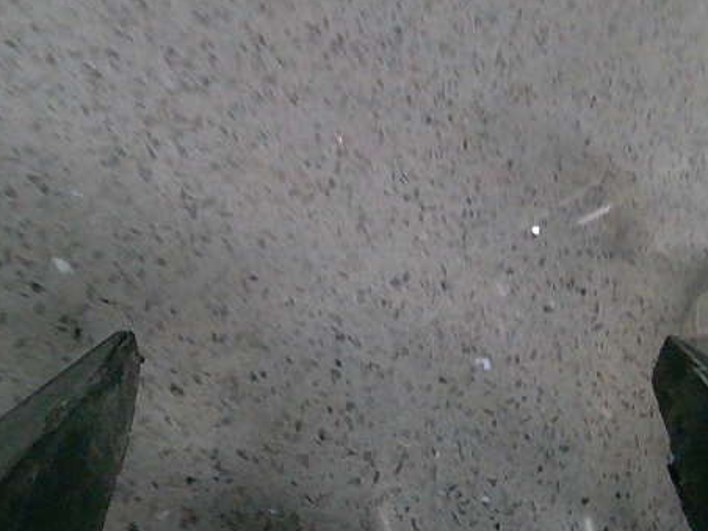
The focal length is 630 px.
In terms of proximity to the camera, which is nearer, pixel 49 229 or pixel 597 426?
pixel 49 229

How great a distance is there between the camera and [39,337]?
0.426 ft

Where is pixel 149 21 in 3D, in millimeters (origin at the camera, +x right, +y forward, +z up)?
(-54, 161, 65)

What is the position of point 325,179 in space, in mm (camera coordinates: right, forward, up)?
(-8, 166, 23)

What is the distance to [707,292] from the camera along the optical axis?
0.657ft

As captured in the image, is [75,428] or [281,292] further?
[281,292]

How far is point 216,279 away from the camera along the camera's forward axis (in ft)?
0.483

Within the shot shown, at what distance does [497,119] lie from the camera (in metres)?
0.194

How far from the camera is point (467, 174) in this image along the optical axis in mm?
184

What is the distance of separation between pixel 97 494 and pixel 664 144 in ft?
0.685

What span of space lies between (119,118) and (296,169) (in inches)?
1.81

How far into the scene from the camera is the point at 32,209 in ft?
0.448

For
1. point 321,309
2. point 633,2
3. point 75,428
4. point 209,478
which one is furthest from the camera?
point 633,2

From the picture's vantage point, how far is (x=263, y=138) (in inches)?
6.41

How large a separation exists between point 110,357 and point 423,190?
108 mm

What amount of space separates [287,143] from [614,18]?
0.145 meters

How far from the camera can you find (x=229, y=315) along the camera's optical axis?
14.6 cm

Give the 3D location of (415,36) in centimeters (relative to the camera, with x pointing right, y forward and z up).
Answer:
(1.9, 19.3, 7.1)

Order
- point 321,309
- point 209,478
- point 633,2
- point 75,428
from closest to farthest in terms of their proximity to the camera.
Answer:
point 75,428, point 209,478, point 321,309, point 633,2

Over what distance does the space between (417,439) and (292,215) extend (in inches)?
2.50

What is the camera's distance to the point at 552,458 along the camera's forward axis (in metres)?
0.166

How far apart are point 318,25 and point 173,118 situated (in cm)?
5.5

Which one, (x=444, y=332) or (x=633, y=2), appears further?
(x=633, y=2)
